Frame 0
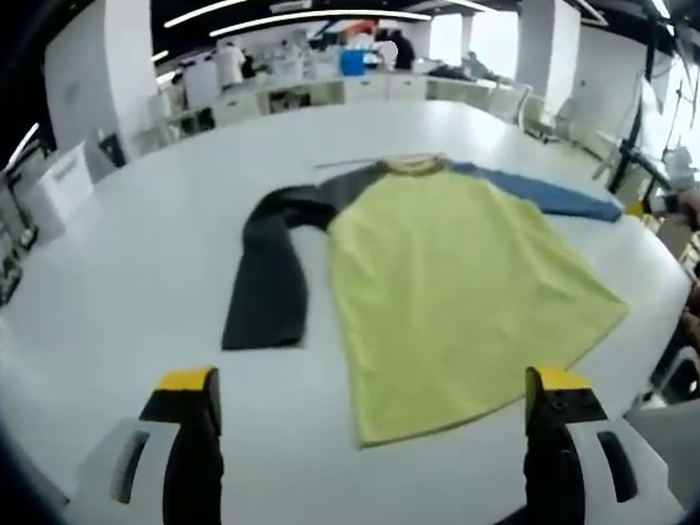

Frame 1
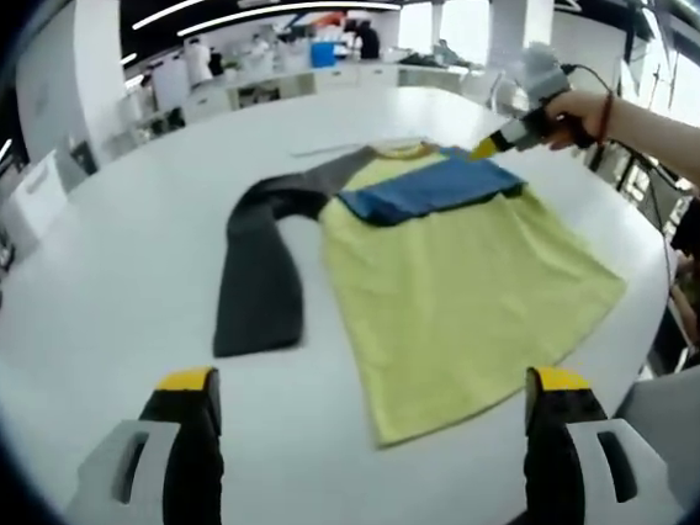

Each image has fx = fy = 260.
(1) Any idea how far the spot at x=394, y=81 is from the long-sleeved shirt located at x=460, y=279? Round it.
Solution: Best guess: 99 inches.
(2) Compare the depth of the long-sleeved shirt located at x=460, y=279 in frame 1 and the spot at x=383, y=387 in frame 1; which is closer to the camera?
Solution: the spot at x=383, y=387 in frame 1
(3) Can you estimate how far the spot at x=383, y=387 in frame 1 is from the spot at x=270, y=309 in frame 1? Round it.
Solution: I'd say 5 inches.
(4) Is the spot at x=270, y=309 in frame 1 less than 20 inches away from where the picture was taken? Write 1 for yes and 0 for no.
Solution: 1
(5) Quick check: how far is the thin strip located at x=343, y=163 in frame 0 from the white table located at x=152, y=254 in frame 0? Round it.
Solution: Somewhere around 15 inches.
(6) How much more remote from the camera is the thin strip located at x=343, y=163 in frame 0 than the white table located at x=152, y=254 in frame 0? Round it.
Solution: I'd say 6 inches.
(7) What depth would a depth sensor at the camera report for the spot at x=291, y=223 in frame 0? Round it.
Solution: 14 inches, roughly.
